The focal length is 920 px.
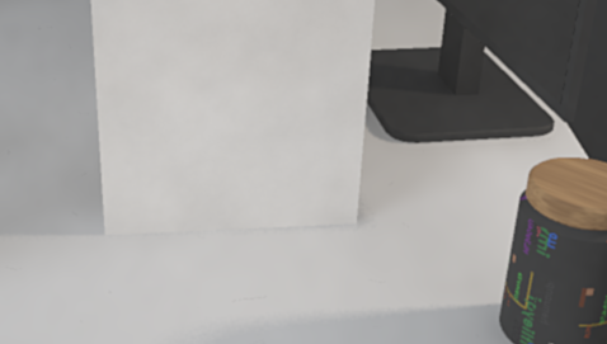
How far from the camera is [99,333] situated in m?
0.614

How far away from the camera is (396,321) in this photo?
64.2cm

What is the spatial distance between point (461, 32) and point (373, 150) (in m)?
0.165

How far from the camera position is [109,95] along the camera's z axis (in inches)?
26.03

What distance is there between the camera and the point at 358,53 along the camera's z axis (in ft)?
2.223

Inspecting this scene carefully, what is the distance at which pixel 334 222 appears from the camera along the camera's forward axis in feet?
2.447

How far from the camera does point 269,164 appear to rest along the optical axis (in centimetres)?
71.0

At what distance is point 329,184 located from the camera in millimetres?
728

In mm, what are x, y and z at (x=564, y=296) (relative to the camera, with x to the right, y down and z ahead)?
(159, 76, 580)

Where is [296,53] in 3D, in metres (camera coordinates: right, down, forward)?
(-0.005, -0.086, 0.669)

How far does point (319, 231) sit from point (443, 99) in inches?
10.86

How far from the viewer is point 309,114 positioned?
2.281 ft
